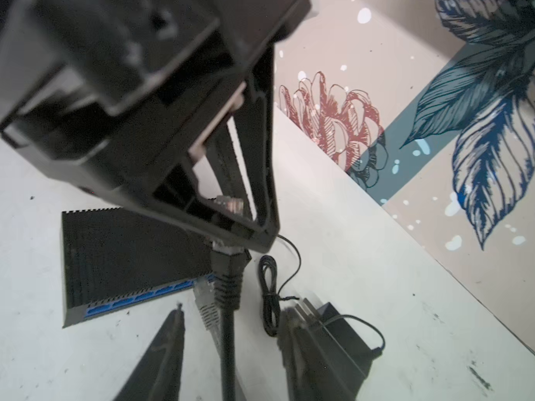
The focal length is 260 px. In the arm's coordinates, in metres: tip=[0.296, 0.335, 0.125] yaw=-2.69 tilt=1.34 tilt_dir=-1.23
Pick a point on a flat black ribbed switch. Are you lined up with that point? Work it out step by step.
Flat black ribbed switch: at (121, 261)
Where the gripper would land if lowered straight down: (231, 320)
Gap right in the picture ≈ -0.040 m
Gap up in the picture ≈ 0.062 m
Picture right, in the arm's axes = (cos(yaw), sin(yaw)) = (cos(-2.69), sin(-2.69)) = (-0.900, -0.436)
Picture up, in the arm's axes = (-sin(yaw), cos(yaw)) = (0.436, -0.900)
Move = gap right × picture right + gap up × picture up = -0.040 × (-0.900, -0.436) + 0.062 × (0.436, -0.900) = (0.063, -0.038) m
Target = tip + move = (0.296, 0.335) + (0.063, -0.038) = (0.359, 0.297) m
Distance to move = √(0.063² + (-0.038)²) = 0.074 m
Lined up (within 0.02 m)? 0.074 ≥ 0.02, so no
